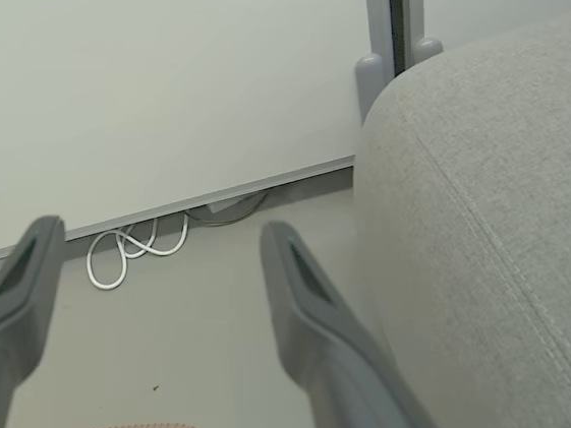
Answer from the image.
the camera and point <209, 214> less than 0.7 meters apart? no
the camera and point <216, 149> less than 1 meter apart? yes
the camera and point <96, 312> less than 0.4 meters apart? no
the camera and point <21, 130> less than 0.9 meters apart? yes
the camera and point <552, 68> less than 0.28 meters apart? no
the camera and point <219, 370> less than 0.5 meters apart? no
